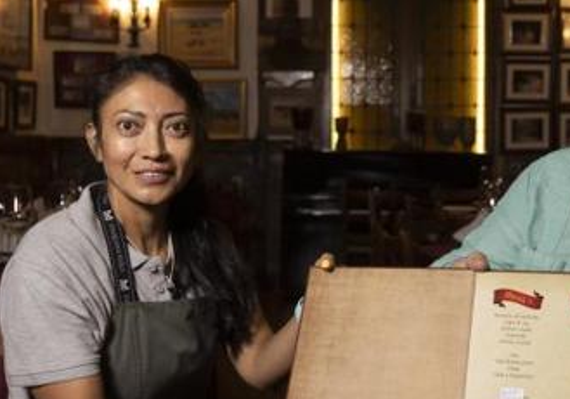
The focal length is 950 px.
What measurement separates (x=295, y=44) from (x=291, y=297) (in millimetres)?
2494

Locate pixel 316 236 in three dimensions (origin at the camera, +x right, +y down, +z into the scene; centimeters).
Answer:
(31, 37, 937)

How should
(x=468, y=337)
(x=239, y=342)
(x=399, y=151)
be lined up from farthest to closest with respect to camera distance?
(x=399, y=151) > (x=239, y=342) > (x=468, y=337)

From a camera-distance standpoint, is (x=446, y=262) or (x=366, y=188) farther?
(x=366, y=188)

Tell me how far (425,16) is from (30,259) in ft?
26.7

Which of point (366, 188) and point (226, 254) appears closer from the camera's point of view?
point (226, 254)

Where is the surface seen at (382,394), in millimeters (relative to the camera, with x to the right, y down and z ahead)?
(140, 282, 1365)

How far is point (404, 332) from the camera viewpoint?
55.8 inches

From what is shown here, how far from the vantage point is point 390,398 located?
1.36 meters

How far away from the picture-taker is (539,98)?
947 centimetres

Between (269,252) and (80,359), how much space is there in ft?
25.1

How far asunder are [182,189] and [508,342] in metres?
1.02

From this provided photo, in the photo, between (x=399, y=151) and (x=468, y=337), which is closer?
(x=468, y=337)

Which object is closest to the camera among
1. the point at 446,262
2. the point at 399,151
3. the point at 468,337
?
the point at 468,337

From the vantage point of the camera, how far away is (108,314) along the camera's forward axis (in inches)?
75.6

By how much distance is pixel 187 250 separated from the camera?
84.1 inches

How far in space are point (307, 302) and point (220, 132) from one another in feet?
26.9

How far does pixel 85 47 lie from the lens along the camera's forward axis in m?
9.48

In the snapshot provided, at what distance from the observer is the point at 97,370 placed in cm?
180

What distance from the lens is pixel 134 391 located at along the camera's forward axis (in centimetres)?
193

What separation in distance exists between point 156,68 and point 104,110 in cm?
14

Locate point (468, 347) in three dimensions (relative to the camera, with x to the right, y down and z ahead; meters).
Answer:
(0.27, 0.22, 1.37)

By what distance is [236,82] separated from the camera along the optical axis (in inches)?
378
